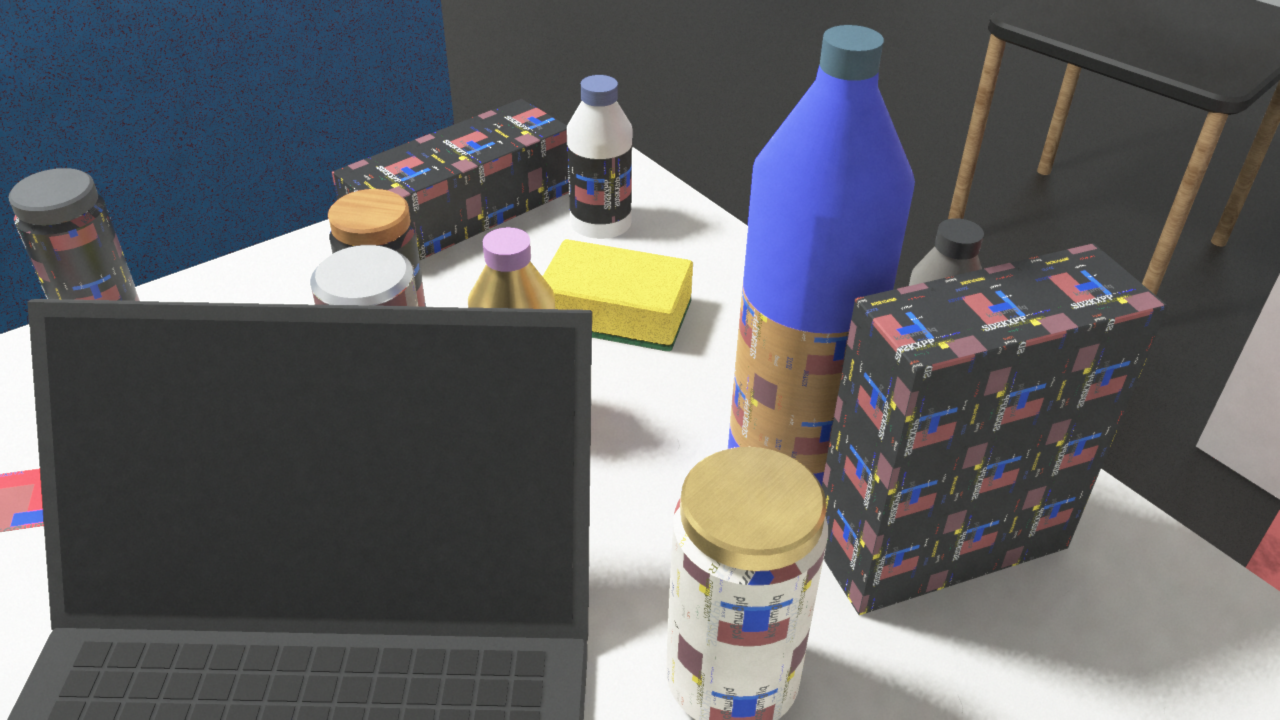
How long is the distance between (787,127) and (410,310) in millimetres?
226

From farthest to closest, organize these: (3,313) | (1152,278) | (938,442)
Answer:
1. (1152,278)
2. (3,313)
3. (938,442)

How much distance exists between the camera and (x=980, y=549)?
663 mm

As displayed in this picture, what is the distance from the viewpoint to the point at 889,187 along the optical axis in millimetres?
573

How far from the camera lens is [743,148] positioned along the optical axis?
7.984ft

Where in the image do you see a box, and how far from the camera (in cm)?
(978, 419), 57.7 cm

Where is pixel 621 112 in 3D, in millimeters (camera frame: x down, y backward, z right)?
(-205, -907, -15)

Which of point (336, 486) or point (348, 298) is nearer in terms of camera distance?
point (336, 486)

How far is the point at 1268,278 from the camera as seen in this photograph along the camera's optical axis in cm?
208.8

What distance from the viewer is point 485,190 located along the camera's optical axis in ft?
3.090

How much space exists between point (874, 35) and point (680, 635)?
0.322 meters

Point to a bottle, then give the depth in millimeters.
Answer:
(600,162), 910 millimeters

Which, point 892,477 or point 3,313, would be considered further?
point 3,313

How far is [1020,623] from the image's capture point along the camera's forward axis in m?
0.659

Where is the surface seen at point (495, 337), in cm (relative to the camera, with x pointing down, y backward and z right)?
(-1.2, -60.4, -7.9)

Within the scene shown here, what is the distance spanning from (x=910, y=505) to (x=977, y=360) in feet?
0.334

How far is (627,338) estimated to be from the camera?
84.8 cm

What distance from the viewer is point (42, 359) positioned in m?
0.608

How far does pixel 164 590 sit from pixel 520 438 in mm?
224
